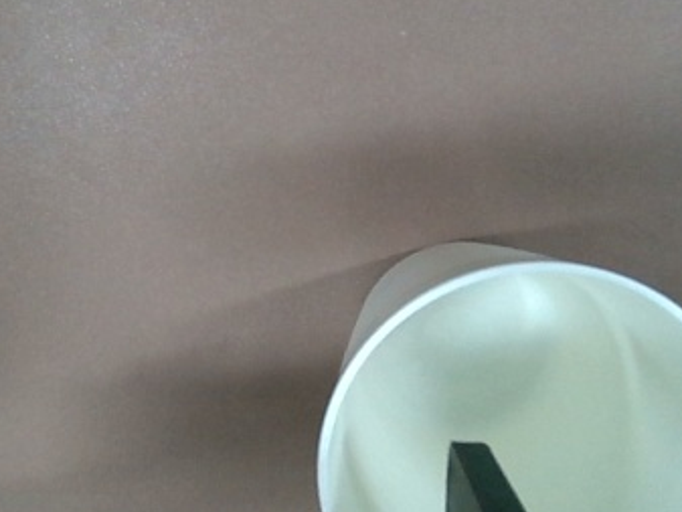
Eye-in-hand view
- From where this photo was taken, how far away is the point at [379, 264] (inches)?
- 8.7 inches.
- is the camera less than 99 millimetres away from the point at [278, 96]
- No.
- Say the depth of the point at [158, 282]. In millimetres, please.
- 220 millimetres.
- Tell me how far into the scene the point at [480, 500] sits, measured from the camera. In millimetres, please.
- 133 millimetres.
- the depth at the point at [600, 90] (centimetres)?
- 21.3 centimetres.
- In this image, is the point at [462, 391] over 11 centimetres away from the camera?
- Yes.
